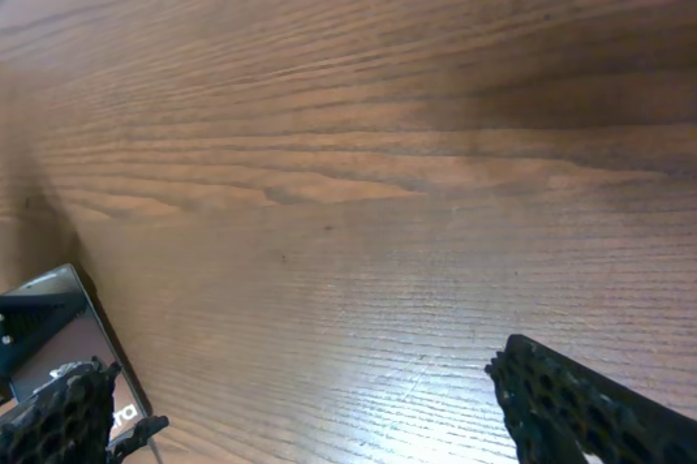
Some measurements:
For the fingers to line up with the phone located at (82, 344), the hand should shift 17.7 centimetres left.
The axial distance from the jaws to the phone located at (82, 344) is 21.3 centimetres.
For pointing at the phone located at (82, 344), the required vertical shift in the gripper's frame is down.
